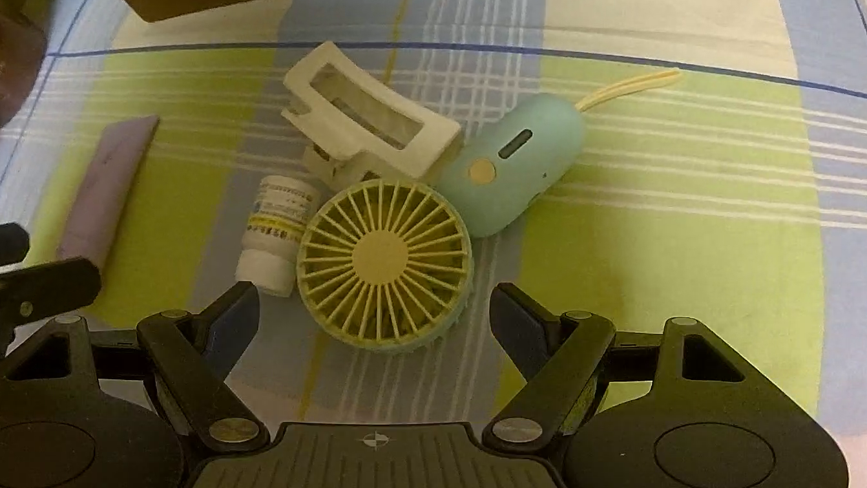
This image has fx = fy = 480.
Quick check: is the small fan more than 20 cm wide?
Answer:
No.
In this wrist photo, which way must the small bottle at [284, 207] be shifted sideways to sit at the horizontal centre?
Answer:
right
